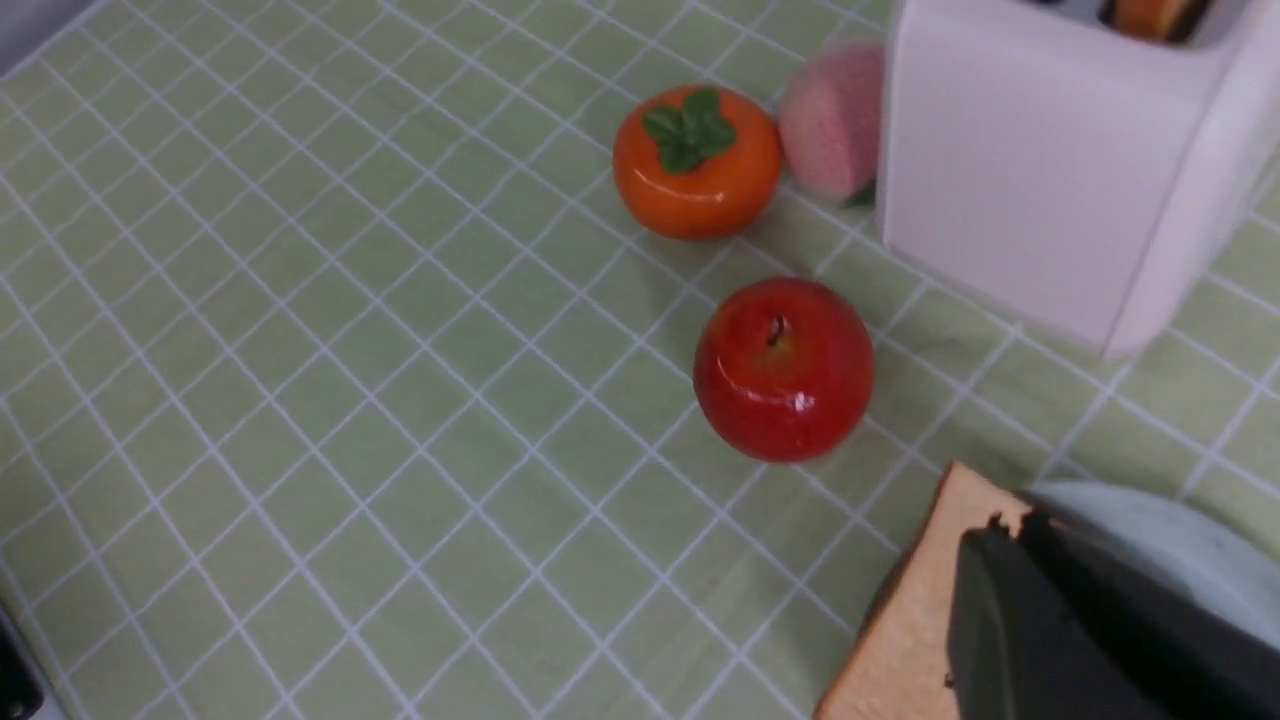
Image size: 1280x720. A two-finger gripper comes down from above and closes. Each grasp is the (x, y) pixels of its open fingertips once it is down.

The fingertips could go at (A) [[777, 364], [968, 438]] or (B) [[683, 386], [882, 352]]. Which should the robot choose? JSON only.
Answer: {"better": "B", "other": "finger_hits_object"}

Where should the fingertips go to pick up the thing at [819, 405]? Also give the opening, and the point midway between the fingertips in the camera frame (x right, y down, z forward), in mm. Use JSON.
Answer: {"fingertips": [[685, 393], [882, 351]], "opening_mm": 90, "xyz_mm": [56, -2, 409]}

